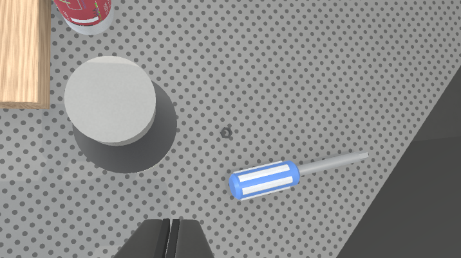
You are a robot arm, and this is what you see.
vertical error from the tool axis to the block, wrist view - 60 mm up
TCP line-up move for the bottle near (120, 115) - 17 mm left, 36 mm up
gripper advance to level with the bottle near (120, 115) - 10 mm
